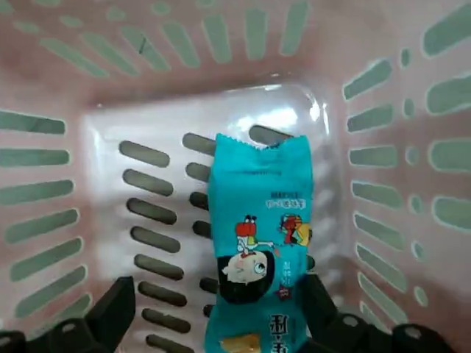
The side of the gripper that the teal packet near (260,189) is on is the right.
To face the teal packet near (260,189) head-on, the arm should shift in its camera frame up.
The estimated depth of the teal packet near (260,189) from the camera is fourteen centimetres.
